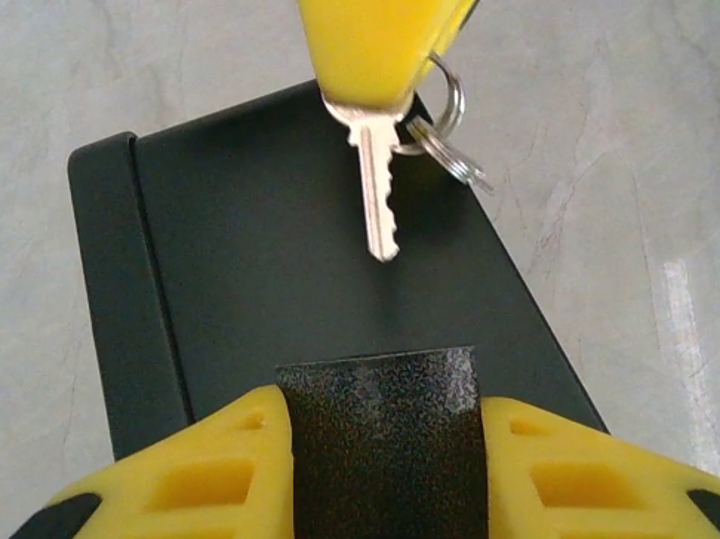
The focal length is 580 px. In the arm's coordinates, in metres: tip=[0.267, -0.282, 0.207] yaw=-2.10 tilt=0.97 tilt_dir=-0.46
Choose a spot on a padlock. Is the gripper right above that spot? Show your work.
Padlock: at (384, 453)
Going straight down, the gripper lands at: (393, 430)
Offset right in the image ≈ 0.000 m
Offset up in the image ≈ -0.004 m
Image right, in the arm's axes = (cos(yaw), sin(yaw)) = (cos(-2.10), sin(-2.10)) = (-0.505, -0.863)
Image up, in the arm's axes = (-sin(yaw), cos(yaw)) = (0.863, -0.505)
Move = offset right · image right + offset up · image up = 0.000 · (-0.505, -0.863) + (-0.004) · (0.863, -0.505) = (-0.003, 0.002) m
New position = tip + move = (0.267, -0.282) + (-0.003, 0.002) = (0.264, -0.280) m
Distance to move = √((-0.003)² + 0.002²) = 0.004 m
Lined up (within 0.02 m)? 0.004 < 0.02, so yes
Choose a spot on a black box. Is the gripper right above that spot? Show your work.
Black box: at (242, 255)
Going straight down, the gripper lands at: (393, 430)
Offset right in the image ≈ -0.032 m
Offset up in the image ≈ 0.037 m
Image right, in the arm's axes = (cos(yaw), sin(yaw)) = (cos(-2.10), sin(-2.10)) = (-0.505, -0.863)
Image up, in the arm's axes = (-sin(yaw), cos(yaw)) = (0.863, -0.505)
Move = offset right · image right + offset up · image up = -0.032 · (-0.505, -0.863) + 0.037 · (0.863, -0.505) = (0.048, 0.009) m
New position = tip + move = (0.267, -0.282) + (0.048, 0.009) = (0.315, -0.273) m
Distance to move = √(0.048² + 0.009²) = 0.049 m
Lined up (within 0.02 m)? 0.049 ≥ 0.02, so no
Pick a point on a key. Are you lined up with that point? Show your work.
Key: at (380, 199)
Going straight down, the gripper lands at: (393, 430)
Offset right in the image ≈ -0.001 m
Offset up in the image ≈ 0.035 m
Image right, in the arm's axes = (cos(yaw), sin(yaw)) = (cos(-2.10), sin(-2.10)) = (-0.505, -0.863)
Image up, in the arm's axes = (-sin(yaw), cos(yaw)) = (0.863, -0.505)
Move = offset right · image right + offset up · image up = -0.001 · (-0.505, -0.863) + 0.035 · (0.863, -0.505) = (0.031, -0.017) m
New position = tip + move = (0.267, -0.282) + (0.031, -0.017) = (0.298, -0.299) m
Distance to move = √(0.031² + (-0.017)²) = 0.035 m
Lined up (within 0.02 m)? 0.035 ≥ 0.02, so no
